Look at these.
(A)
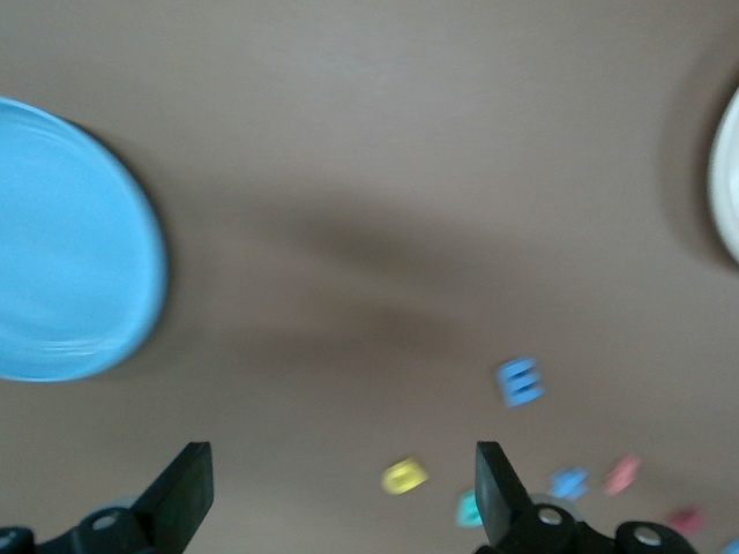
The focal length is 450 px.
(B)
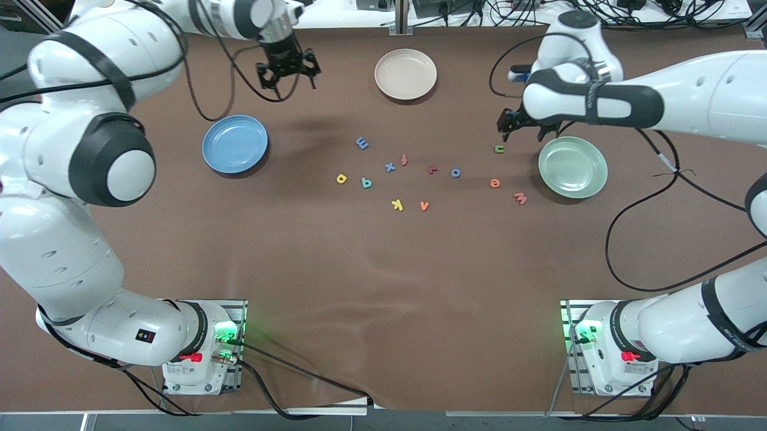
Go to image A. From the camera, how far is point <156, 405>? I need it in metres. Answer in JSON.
{"answer_m": 0.370}
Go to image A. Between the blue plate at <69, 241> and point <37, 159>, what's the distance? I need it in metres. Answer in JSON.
{"answer_m": 0.059}
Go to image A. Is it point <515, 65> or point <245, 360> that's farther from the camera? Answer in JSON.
{"answer": "point <245, 360>"}
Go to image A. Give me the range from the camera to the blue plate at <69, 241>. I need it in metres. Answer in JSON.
{"answer_m": 0.323}
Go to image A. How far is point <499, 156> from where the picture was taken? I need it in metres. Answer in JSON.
{"answer_m": 0.314}
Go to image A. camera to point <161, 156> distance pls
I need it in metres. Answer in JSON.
{"answer_m": 0.311}
